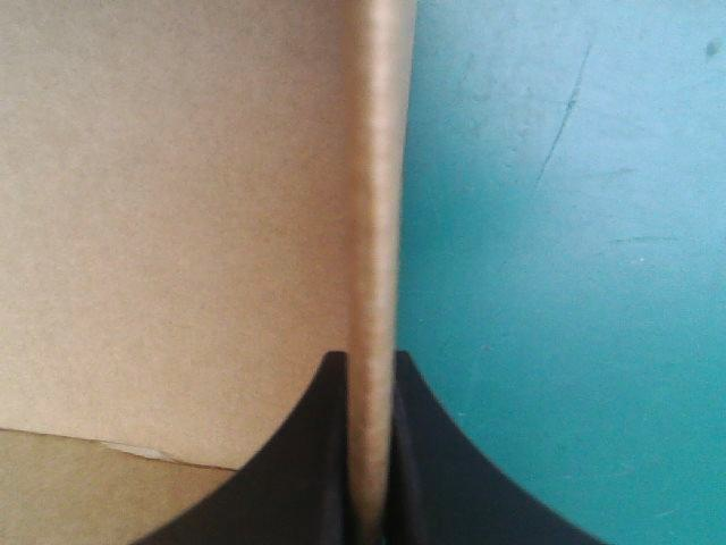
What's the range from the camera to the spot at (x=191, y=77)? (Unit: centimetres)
15.8
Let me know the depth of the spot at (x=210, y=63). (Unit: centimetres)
15.6
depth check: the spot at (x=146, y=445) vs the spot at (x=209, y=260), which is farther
spot at (x=146, y=445)
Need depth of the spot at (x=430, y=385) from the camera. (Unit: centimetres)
19.2
